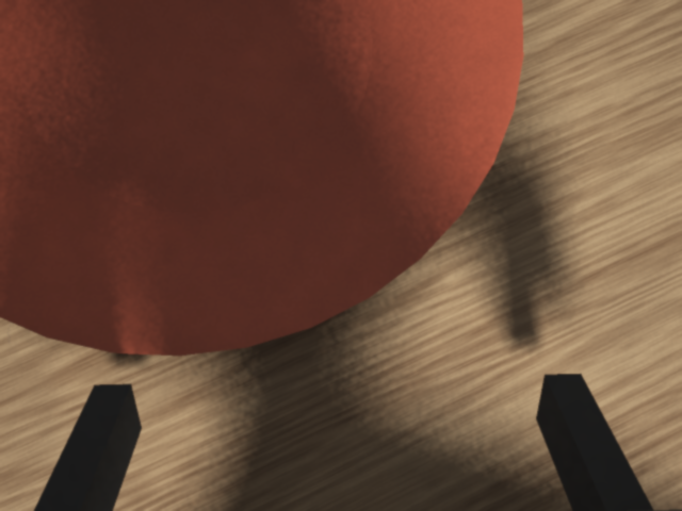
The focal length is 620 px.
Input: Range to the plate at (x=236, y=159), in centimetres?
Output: 15.6 cm
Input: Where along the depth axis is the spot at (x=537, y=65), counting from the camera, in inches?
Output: 6.6 in
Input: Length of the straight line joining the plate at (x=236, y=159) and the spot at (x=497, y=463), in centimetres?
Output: 9.7 cm
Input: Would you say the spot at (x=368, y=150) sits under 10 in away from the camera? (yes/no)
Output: Yes
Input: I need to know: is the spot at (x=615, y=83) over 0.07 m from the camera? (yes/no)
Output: Yes
